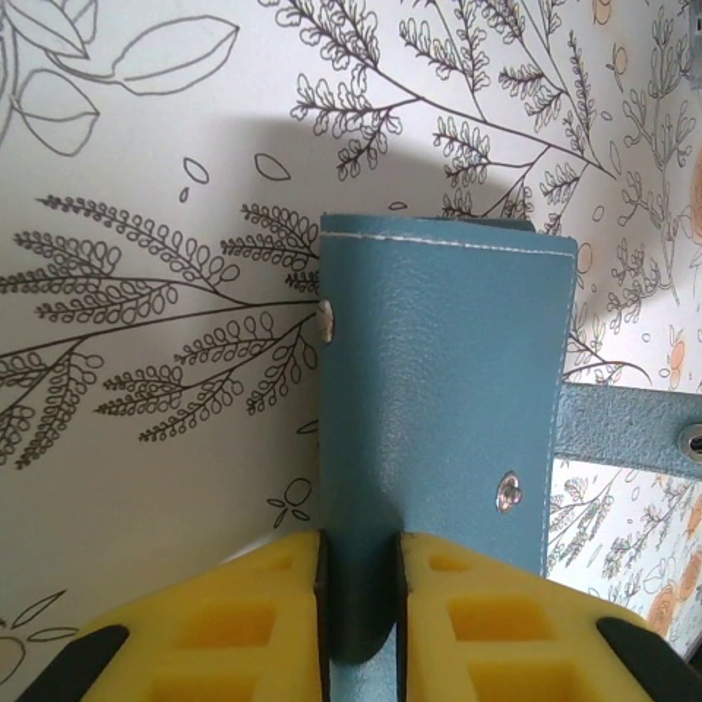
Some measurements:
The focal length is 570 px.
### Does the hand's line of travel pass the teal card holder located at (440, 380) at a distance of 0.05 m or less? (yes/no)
Yes.

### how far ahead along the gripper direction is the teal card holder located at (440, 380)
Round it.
0.01 m.

